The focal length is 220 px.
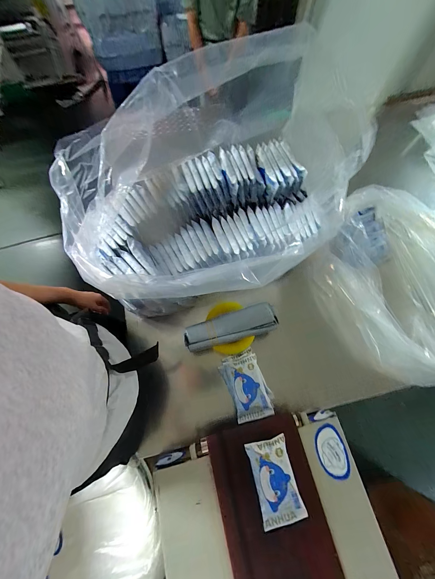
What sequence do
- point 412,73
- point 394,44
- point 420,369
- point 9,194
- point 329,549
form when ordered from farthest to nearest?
point 9,194, point 412,73, point 394,44, point 420,369, point 329,549

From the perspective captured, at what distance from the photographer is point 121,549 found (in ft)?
1.95

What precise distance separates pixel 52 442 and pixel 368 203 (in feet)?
2.98

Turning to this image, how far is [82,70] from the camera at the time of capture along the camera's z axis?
4.750 feet

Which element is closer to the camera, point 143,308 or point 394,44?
point 143,308

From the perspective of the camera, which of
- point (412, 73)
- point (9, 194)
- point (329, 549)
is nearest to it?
point (329, 549)

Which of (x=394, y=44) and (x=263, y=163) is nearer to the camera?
(x=263, y=163)

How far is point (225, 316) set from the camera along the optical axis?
0.58 meters

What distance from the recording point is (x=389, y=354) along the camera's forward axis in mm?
587

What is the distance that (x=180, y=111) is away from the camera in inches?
17.48

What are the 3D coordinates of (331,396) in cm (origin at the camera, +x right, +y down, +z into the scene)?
(32.8, 30.7, 64.3)

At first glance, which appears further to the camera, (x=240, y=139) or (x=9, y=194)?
(x=9, y=194)

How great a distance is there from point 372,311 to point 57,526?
0.68 metres

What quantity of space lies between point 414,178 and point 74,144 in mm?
1226

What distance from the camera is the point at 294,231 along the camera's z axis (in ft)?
1.90

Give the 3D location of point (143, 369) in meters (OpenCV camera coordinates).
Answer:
(-0.183, 0.198, 0.552)

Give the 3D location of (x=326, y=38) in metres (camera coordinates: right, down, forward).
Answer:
(0.334, -0.772, 0.688)

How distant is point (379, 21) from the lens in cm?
73.2

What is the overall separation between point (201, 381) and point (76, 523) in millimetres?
549

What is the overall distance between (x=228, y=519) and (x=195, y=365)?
0.57m

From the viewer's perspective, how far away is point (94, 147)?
0.39 meters

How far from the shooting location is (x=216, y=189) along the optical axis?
0.54 meters

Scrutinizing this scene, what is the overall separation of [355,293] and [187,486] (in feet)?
1.99
